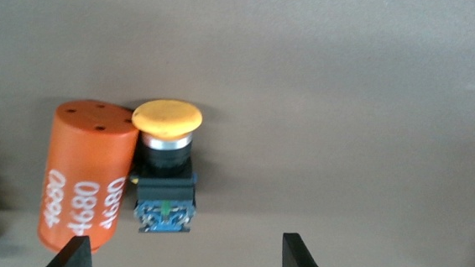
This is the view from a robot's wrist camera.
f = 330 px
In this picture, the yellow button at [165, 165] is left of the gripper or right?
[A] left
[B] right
[A]
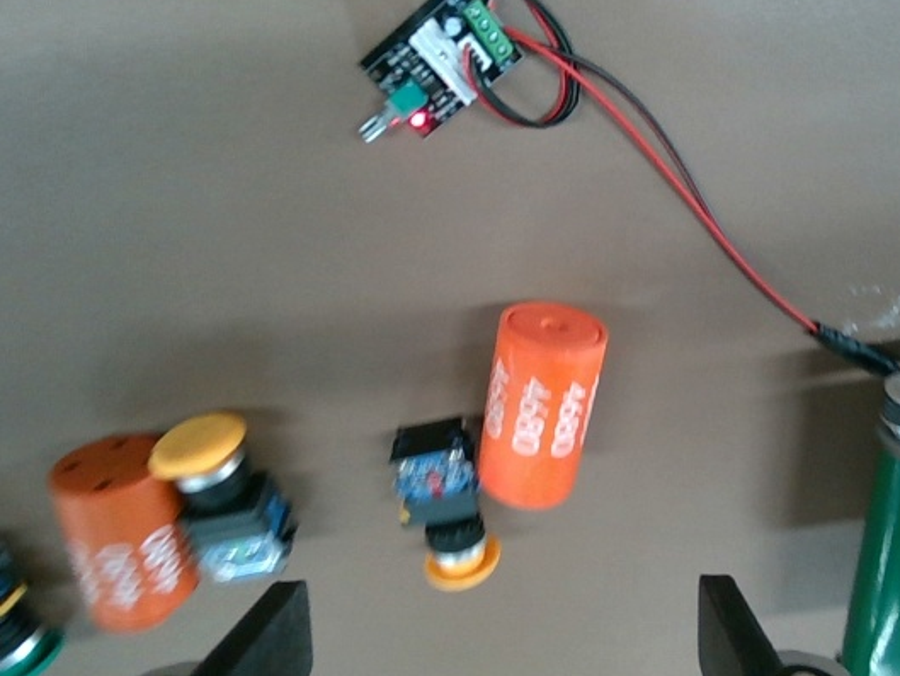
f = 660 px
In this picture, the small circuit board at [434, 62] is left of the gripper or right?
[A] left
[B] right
[A]
